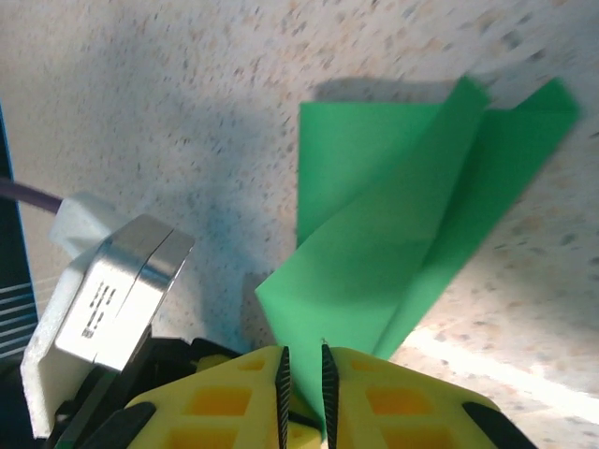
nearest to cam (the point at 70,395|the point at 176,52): the point at 70,395
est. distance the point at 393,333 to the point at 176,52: 0.176 m
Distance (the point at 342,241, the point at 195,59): 0.124 m
